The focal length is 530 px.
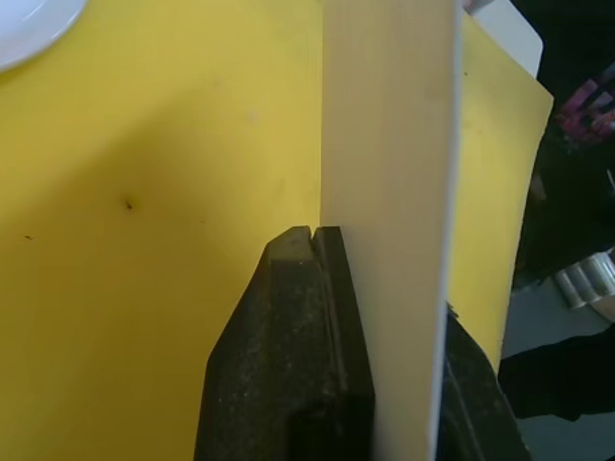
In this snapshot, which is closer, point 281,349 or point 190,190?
point 281,349

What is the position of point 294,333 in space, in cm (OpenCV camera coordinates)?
(-0.2, 1.2, 6.5)

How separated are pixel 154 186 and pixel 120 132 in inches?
0.66

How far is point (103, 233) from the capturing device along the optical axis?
0.11 m

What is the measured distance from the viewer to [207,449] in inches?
2.27

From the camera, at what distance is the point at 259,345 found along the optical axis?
65 mm

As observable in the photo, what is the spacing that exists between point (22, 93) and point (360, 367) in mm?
106

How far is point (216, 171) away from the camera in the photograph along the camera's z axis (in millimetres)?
147

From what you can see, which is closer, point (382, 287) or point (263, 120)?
point (382, 287)

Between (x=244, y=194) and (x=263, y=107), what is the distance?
4.1cm

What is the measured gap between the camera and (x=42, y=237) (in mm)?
106

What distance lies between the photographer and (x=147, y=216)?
12.3 centimetres

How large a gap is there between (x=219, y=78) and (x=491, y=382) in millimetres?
131

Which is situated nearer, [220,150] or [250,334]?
[250,334]

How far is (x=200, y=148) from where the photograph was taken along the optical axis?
147 mm

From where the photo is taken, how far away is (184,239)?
127 millimetres

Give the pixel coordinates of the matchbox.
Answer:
(394, 200)

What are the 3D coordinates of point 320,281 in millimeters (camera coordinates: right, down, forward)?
(2, 7, 72)
